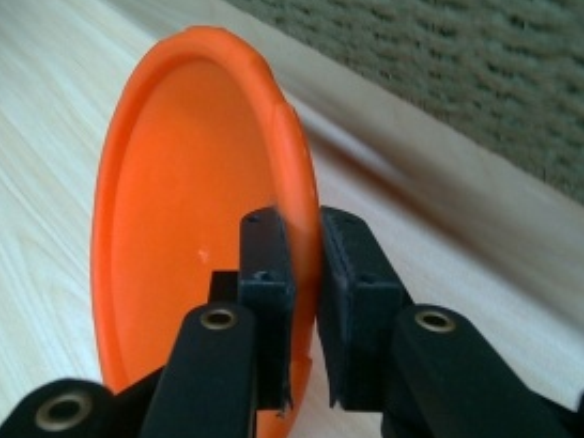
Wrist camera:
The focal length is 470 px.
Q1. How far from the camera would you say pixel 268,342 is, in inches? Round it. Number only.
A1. 3

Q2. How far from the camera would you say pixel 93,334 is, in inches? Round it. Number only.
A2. 8

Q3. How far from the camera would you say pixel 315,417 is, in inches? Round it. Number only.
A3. 7

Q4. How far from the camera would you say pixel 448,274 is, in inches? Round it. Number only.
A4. 7

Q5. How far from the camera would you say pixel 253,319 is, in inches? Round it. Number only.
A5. 3

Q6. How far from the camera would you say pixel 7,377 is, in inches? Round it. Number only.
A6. 9

